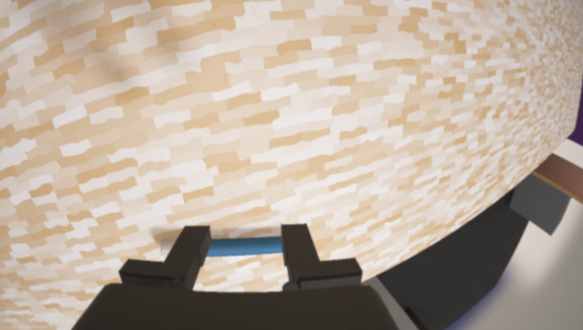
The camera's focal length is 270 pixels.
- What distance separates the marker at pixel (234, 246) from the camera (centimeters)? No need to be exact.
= 23
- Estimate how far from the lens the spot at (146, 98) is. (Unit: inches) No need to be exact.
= 7
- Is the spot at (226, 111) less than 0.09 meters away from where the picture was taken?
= Nope
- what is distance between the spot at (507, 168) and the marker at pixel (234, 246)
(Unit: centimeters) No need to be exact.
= 52
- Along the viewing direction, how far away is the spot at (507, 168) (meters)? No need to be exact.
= 0.42
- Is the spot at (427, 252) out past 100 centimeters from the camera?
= Yep
